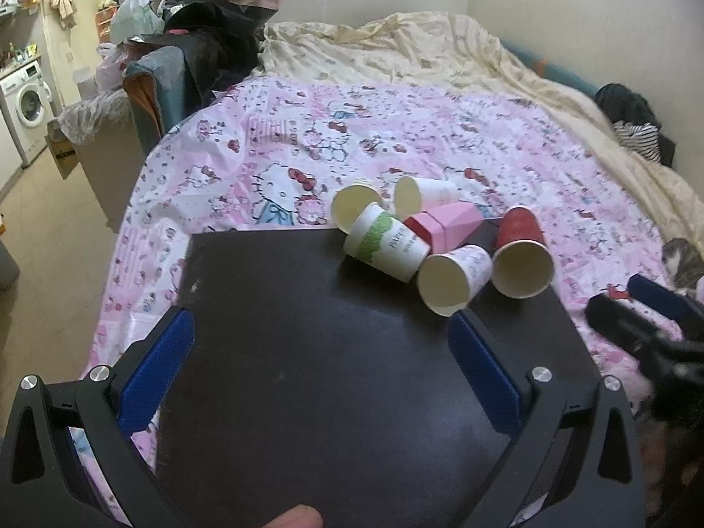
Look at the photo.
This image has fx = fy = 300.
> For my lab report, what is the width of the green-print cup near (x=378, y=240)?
Something like 58 mm.
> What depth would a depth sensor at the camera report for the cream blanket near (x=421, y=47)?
Maybe 1204 mm.
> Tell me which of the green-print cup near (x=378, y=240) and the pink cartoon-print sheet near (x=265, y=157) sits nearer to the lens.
The closer one is the green-print cup.
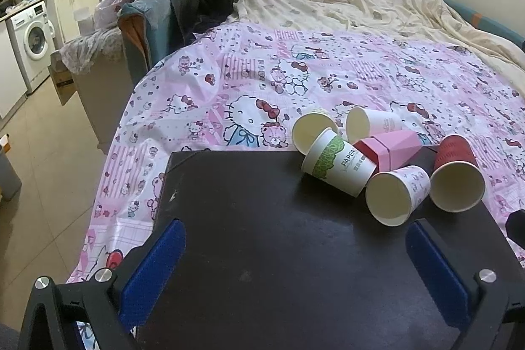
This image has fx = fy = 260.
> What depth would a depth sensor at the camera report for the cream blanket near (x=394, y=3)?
Maybe 1288 mm.
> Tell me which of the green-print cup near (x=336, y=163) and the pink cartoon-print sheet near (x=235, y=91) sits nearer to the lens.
The closer one is the green-print cup.
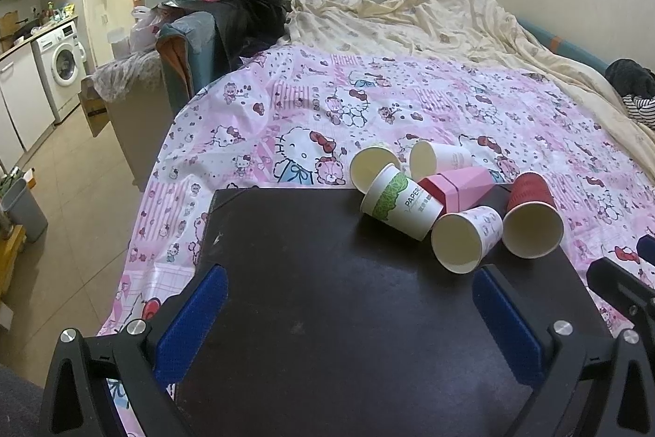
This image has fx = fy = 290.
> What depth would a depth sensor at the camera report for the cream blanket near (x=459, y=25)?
Maybe 1279 mm.
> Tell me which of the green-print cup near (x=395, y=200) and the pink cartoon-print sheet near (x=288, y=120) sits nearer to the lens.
The closer one is the green-print cup.
